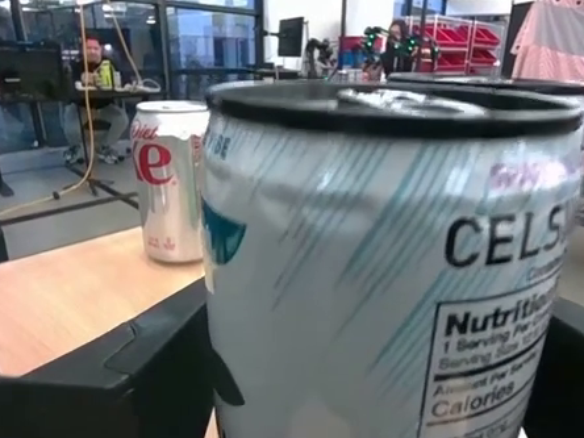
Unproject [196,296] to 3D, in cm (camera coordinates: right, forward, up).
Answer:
(-1.9, 8.6, -1.5)

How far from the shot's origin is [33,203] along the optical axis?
10.554ft

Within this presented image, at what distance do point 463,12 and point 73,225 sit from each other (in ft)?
15.680

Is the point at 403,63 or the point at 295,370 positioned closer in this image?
the point at 295,370

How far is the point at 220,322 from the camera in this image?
7.0 centimetres

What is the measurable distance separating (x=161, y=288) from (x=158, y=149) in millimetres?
100

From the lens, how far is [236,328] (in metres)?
0.066

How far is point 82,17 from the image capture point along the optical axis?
12.407 ft

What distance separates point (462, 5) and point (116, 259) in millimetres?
5691

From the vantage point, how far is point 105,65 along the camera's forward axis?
12.079ft

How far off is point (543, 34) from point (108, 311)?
14.192ft

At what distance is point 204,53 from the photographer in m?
4.638

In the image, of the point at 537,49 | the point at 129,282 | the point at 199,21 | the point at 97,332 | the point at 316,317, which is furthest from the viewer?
the point at 199,21

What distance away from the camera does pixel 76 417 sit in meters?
0.050

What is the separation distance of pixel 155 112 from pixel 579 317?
297 mm

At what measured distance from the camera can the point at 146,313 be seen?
0.080m

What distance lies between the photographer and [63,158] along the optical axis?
13.354 feet

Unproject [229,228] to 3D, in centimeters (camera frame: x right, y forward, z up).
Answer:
(-0.9, 6.2, -0.1)

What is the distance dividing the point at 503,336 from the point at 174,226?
29.7 centimetres

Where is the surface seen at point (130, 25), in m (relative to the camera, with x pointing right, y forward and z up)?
(-1.499, 4.085, 1.811)

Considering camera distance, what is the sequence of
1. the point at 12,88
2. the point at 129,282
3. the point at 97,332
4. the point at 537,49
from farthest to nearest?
the point at 537,49, the point at 12,88, the point at 129,282, the point at 97,332

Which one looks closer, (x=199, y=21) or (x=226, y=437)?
(x=226, y=437)

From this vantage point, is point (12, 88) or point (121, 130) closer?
point (12, 88)
